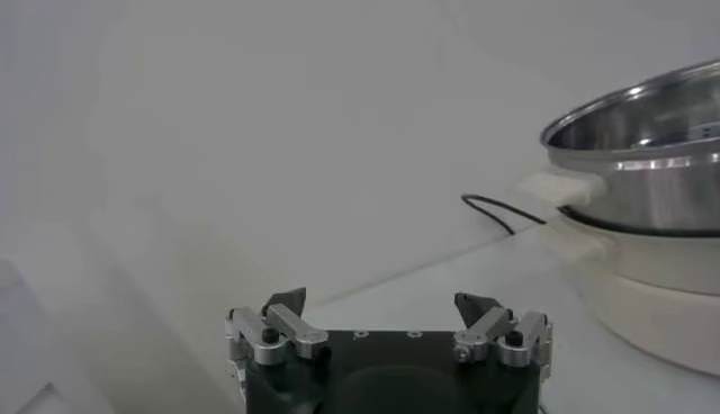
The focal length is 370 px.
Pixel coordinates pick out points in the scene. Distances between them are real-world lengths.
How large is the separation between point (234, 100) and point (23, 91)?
0.334m

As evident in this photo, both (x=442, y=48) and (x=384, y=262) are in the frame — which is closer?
(x=442, y=48)

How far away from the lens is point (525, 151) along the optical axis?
65.4 centimetres

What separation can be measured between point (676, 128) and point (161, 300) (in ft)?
2.824

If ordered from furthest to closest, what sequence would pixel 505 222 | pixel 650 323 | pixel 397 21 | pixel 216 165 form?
pixel 505 222
pixel 216 165
pixel 397 21
pixel 650 323

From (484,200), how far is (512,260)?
11.5cm

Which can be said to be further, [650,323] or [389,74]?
[389,74]

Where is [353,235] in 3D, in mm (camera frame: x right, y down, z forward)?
(-15, 50, 684)

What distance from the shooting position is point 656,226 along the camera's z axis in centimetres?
29.3

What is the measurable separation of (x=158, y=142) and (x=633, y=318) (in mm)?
694

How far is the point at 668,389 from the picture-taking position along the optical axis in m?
0.330

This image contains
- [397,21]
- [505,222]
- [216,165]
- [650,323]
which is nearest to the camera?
[650,323]

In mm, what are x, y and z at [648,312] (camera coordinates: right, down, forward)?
(260, 94, 332)

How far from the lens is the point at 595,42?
603 mm

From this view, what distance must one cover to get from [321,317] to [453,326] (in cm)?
25.4

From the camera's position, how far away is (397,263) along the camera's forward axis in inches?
27.71

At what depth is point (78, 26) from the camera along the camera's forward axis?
22.21 inches

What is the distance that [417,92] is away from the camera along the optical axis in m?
0.616

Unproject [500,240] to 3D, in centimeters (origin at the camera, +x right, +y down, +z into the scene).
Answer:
(26.0, 5.9, 69.7)

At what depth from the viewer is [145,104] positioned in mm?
601

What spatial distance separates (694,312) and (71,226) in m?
0.871

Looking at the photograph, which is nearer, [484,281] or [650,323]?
[650,323]

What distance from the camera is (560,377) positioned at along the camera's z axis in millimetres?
380
